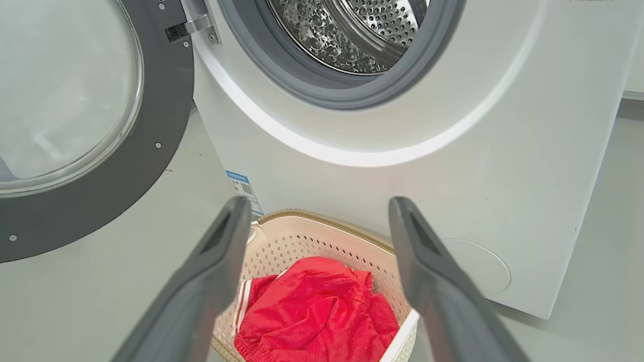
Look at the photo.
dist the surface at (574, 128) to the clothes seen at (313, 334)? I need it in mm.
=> about 380 millimetres
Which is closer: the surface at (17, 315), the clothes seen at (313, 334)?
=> the clothes seen at (313, 334)
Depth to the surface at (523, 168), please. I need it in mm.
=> about 378 millimetres
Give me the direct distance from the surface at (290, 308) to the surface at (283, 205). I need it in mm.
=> about 231 millimetres
